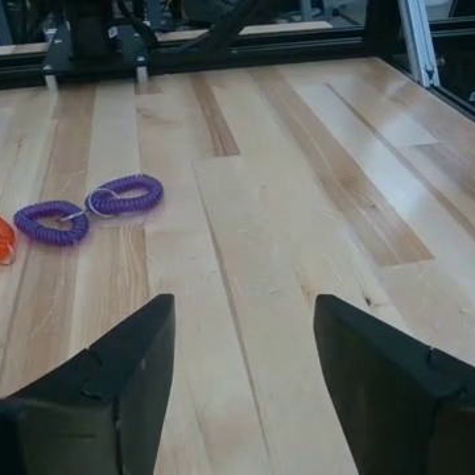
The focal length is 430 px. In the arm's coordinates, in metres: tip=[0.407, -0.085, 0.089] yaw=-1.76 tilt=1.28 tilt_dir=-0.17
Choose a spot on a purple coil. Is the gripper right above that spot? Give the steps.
Purple coil: at (45, 235)
Spot straight below the gripper: below the image
Error right in the image ≈ -0.129 m
Error up in the image ≈ 0.161 m
Image right, in the arm's axes = (cos(yaw), sin(yaw)) = (cos(-1.76), sin(-1.76)) = (-0.188, -0.982)
Image up, in the arm's axes = (-sin(yaw), cos(yaw)) = (0.982, -0.188)
Move = error right × image right + error up × image up = -0.129 × (-0.188, -0.982) + 0.161 × (0.982, -0.188) = (0.182, 0.096) m
Goal = tip + move = (0.407, -0.085) + (0.182, 0.096) = (0.589, 0.011) m
Length of the move = √(0.182² + 0.096²) = 0.206 m
Lined up (within 0.02 m)? 0.206 ≥ 0.02, so no
